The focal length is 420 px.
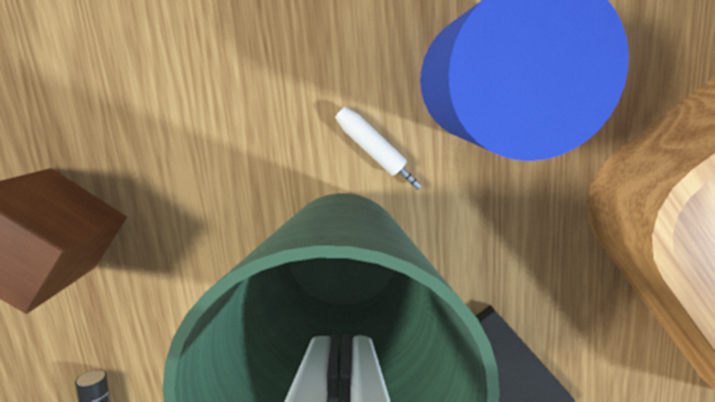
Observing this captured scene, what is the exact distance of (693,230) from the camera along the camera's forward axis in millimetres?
209

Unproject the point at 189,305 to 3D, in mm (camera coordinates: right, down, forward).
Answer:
(-88, 55, 222)

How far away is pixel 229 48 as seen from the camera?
190mm

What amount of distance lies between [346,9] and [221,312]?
0.447ft

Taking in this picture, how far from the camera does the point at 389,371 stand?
166mm

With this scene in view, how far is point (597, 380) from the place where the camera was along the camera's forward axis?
23.4cm

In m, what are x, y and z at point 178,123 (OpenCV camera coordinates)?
(-0.084, -0.036, 0.198)

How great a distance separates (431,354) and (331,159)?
3.91 inches

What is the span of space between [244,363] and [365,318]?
0.070 metres

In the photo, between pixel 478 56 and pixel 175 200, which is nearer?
pixel 478 56

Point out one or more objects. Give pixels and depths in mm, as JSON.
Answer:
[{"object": "cup", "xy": [327, 302], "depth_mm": 217}, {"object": "plug", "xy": [374, 144], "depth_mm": 191}, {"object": "block", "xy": [49, 236], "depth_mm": 165}, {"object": "cylinder", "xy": [526, 75], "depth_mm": 135}]

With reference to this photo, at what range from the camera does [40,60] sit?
0.626 feet

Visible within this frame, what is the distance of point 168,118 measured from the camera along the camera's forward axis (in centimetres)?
19.8

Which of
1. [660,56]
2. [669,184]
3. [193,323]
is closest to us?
[193,323]

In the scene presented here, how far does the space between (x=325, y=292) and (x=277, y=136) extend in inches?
3.20

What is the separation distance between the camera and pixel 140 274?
21.7 centimetres

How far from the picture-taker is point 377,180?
0.205 m

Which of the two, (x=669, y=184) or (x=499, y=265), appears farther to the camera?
(x=499, y=265)
